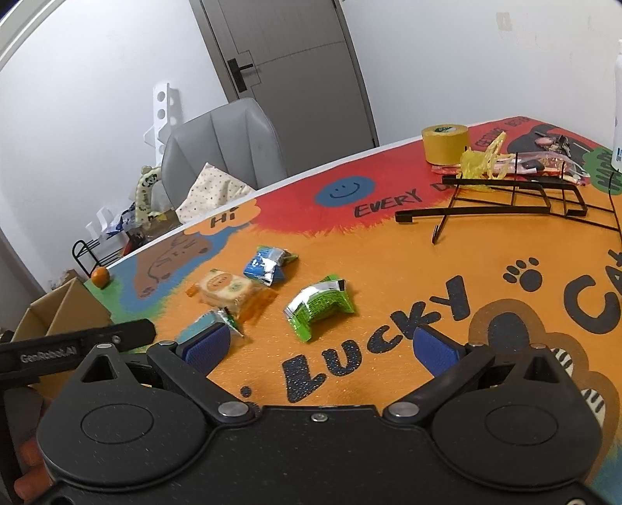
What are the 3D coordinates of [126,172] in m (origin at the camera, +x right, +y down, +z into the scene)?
(-1.354, -0.590, 1.651)

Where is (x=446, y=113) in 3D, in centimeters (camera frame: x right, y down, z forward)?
(50.1, -56.3, 96.5)

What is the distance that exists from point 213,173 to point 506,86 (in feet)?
3.279

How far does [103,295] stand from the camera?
1.428 ft

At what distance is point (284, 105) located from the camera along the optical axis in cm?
169.6

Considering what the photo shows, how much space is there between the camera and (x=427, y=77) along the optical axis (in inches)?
38.06

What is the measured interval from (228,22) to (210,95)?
1.673 feet

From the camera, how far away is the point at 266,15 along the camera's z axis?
1.314 meters

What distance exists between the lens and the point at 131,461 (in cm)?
3.4

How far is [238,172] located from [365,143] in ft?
4.034

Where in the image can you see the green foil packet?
(319, 303)

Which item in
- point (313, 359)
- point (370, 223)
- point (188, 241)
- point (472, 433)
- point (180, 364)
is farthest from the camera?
point (188, 241)

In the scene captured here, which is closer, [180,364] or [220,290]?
[180,364]

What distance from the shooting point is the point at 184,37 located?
1272 millimetres

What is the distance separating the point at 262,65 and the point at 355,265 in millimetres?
1751

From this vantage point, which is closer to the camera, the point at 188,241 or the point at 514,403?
the point at 514,403

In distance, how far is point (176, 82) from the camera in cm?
142.9

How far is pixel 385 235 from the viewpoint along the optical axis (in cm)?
32.4
